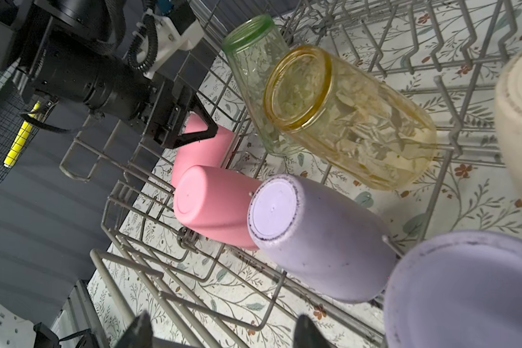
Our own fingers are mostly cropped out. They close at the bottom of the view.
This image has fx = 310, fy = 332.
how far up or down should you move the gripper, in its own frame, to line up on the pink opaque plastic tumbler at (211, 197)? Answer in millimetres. Down: 86 millimetres
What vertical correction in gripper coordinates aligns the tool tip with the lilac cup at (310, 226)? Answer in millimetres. Down: 40 millimetres
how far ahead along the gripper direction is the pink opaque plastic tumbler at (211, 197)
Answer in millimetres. About 192 millimetres
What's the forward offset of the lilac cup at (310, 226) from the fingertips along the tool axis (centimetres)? About 9.4 centimetres
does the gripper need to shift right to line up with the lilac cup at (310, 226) Yep
